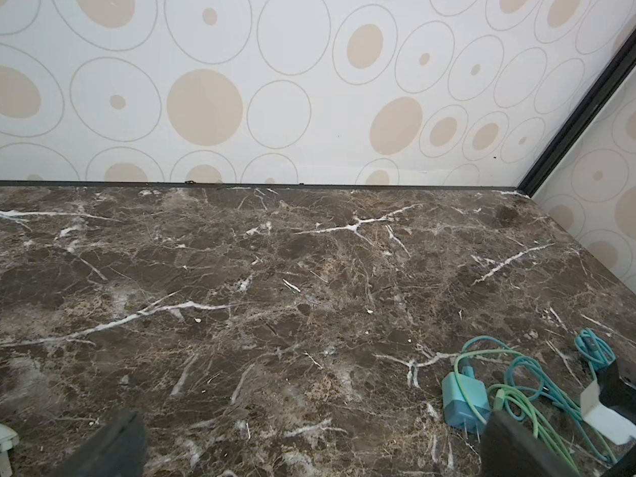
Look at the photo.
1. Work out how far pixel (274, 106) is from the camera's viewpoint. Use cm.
52.0 cm
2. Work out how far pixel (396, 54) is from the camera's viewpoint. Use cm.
53.3 cm
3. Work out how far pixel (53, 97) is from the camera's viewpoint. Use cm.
41.1 cm
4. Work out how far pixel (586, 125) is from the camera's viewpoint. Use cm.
73.7 cm
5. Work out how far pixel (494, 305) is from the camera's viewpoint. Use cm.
50.2 cm
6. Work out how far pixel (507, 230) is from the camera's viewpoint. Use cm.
66.3 cm
